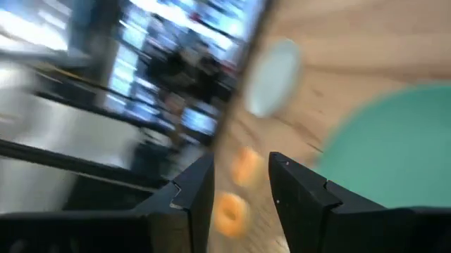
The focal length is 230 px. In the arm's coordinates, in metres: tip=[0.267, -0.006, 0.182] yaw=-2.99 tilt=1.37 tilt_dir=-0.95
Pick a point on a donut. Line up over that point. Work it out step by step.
Donut: at (230, 206)
Spot straight below the gripper: right of the picture
Gap right in the picture ≈ -0.331 m
Gap up in the picture ≈ 0.118 m
Picture right, in the arm's axes = (cos(yaw), sin(yaw)) = (cos(-2.99), sin(-2.99)) = (-0.989, -0.151)
Picture up, in the arm's axes = (-sin(yaw), cos(yaw)) = (0.151, -0.989)
Move = gap right · picture right + gap up · picture up = -0.331 · (-0.989, -0.151) + 0.118 · (0.151, -0.989) = (0.345, -0.067) m
New position = tip + move = (0.267, -0.006) + (0.345, -0.067) = (0.612, -0.073) m
Distance to move = √(0.345² + (-0.067)²) = 0.351 m
Lined up already (within 0.02 m)? 0.351 ≥ 0.02, so no
